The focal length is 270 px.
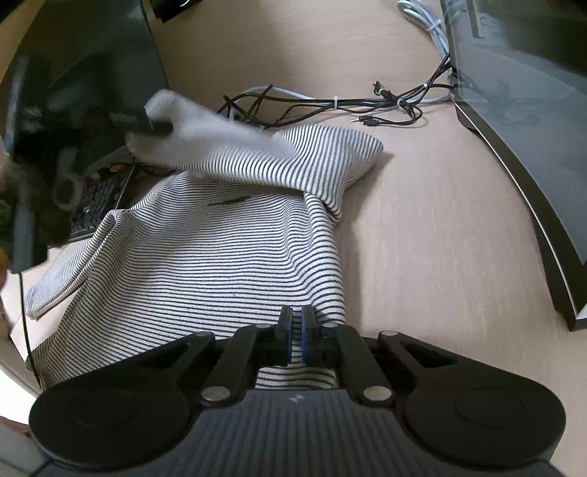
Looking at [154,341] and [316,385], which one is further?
[154,341]

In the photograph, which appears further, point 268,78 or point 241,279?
point 268,78

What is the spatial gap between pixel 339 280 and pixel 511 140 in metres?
0.203

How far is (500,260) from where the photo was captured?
148 millimetres

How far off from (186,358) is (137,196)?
0.432m

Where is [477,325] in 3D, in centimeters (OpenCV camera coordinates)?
(9.9, 4.3, 12.4)

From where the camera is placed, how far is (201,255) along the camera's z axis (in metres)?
0.215

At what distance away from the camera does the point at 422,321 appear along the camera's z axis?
0.455 feet

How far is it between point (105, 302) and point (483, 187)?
1.156 ft

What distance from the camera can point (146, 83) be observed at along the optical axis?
0.248 m

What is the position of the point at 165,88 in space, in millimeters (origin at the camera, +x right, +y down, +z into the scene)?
(-154, -185, 251)

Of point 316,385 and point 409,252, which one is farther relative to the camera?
point 409,252

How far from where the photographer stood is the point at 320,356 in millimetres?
92

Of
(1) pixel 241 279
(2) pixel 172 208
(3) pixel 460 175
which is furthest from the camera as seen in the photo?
(2) pixel 172 208

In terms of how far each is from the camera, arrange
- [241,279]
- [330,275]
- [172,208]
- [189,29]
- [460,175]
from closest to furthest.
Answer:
[330,275], [241,279], [460,175], [172,208], [189,29]

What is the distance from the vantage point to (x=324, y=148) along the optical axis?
0.237m

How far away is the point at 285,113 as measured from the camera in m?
0.428

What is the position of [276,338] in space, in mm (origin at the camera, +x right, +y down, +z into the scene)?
(-8, 32, 94)

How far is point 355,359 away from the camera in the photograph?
72mm

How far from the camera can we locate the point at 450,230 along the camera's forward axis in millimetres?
182

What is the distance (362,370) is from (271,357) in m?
0.037

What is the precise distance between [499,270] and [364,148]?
0.166m

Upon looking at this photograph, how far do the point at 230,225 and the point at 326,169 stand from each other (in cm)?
9.5
